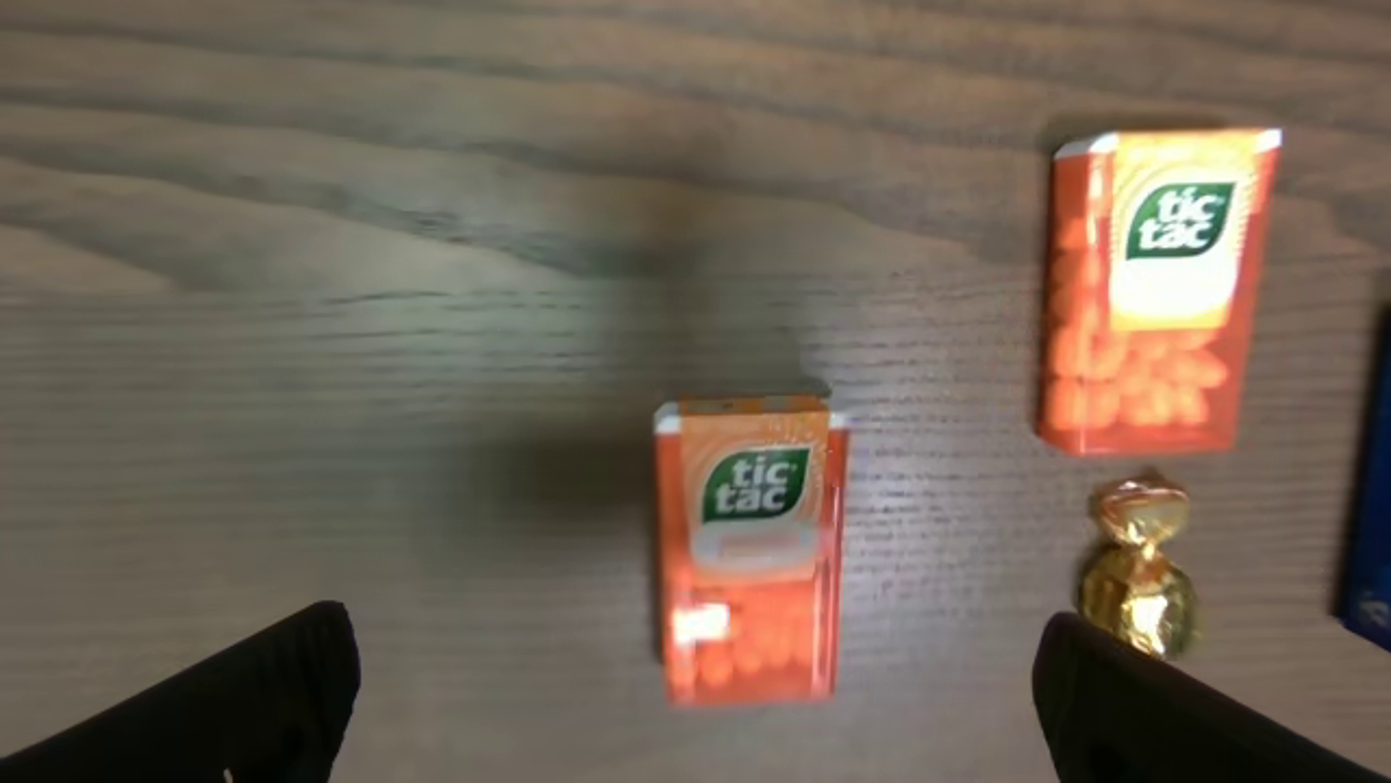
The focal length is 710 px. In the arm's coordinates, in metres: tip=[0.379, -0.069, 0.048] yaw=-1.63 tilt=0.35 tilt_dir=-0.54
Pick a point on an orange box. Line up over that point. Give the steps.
Orange box: at (746, 551)
Where the gripper would land: (659, 540)
Error right in the image ≈ 0.018 m
Error up in the image ≈ -0.003 m
Image right, in the arm's axes = (cos(yaw), sin(yaw)) = (cos(-1.63), sin(-1.63)) = (-0.059, -0.998)
Image up, in the arm's axes = (-sin(yaw), cos(yaw)) = (0.998, -0.059)
Move = error right × image right + error up × image up = 0.018 × (-0.059, -0.998) + (-0.003) × (0.998, -0.059) = (-0.004, -0.018) m
Target = tip + move = (0.379, -0.069) + (-0.004, -0.018) = (0.375, -0.087) m
Distance to move = √((-0.004)² + (-0.018)²) = 0.018 m
Lined up before moving (within 0.02 m)? 0.018 < 0.02, so yes
